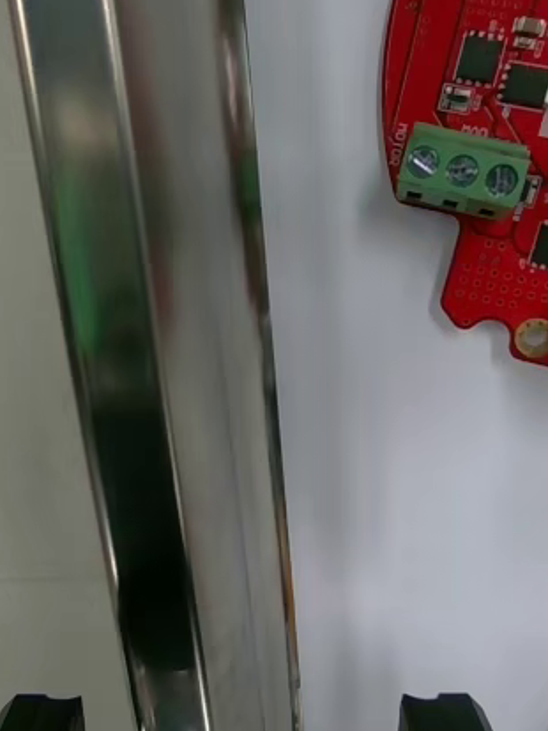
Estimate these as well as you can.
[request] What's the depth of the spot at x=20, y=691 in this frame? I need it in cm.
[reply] about 13.9 cm
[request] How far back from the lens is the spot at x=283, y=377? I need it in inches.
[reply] about 4.4 in
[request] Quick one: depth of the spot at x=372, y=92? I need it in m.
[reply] about 0.101 m
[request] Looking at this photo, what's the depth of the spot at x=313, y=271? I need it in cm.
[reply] about 10.8 cm
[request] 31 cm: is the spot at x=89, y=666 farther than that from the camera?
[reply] no
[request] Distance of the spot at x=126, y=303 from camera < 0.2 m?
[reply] yes
